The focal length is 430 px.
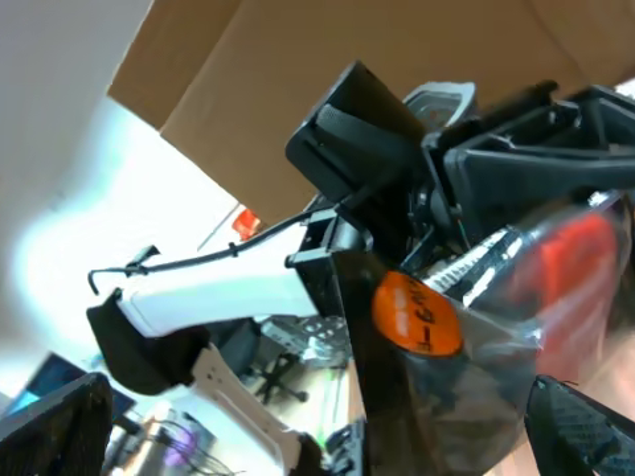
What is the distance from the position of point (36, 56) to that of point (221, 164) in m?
2.052

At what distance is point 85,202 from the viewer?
281.7cm

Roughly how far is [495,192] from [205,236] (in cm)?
287.6

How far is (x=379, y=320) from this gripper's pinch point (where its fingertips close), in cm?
2.1

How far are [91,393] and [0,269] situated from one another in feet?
12.251

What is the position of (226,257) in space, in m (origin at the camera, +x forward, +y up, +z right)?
(0.354, -0.016, -0.074)

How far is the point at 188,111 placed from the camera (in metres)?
0.950

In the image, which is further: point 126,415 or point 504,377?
point 126,415

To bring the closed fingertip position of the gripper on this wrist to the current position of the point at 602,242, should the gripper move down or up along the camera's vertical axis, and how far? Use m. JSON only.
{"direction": "up", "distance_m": 0.033}

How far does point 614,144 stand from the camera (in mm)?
154

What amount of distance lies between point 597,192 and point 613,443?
0.087 meters

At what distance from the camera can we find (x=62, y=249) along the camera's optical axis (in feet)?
9.805

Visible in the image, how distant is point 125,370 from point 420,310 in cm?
37.5

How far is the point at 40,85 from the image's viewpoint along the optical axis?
7.929ft

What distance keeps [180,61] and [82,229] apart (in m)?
2.424

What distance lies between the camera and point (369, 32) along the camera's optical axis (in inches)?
32.08

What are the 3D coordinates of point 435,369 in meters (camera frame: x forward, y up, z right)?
(0.095, -0.029, 0.026)

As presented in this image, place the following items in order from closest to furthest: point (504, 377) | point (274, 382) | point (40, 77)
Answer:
point (504, 377), point (40, 77), point (274, 382)

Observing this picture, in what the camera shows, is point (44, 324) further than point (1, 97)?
Yes

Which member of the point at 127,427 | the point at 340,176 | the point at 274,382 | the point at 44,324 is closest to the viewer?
the point at 340,176

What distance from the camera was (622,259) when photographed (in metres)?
0.121

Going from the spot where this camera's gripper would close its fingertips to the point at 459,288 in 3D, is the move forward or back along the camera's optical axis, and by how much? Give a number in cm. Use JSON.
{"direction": "forward", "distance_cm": 2.1}

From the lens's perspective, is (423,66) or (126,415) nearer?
(423,66)

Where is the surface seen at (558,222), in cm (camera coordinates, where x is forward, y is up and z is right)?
(12.0, 0.4, 6.8)

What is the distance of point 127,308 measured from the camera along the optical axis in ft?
1.217

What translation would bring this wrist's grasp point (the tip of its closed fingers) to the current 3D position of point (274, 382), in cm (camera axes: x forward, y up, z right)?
(276.0, -92.9, -28.5)

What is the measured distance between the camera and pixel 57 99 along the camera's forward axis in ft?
8.080
